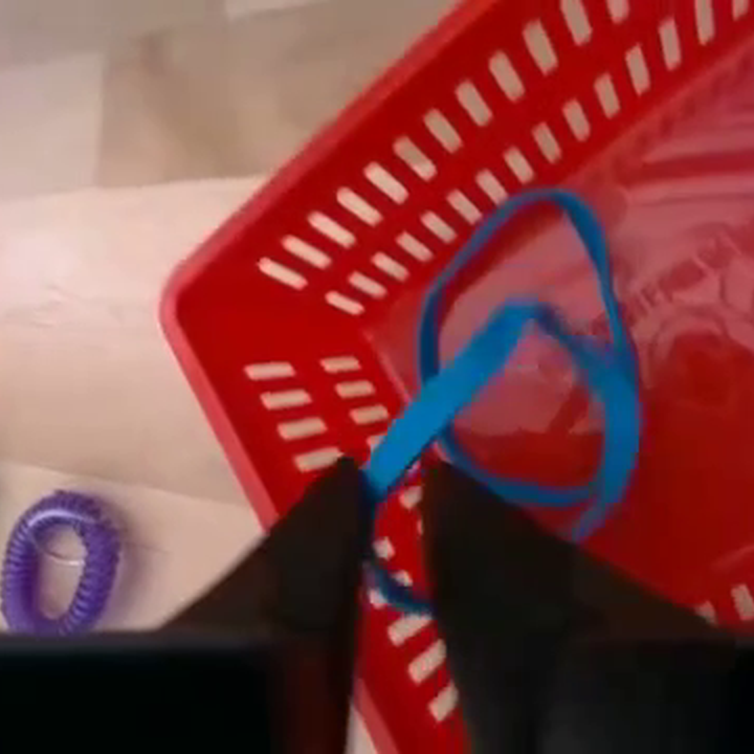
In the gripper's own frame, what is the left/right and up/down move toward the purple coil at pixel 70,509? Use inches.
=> 3.6 in left / 2.2 in down
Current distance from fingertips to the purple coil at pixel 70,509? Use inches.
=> 5.4 in
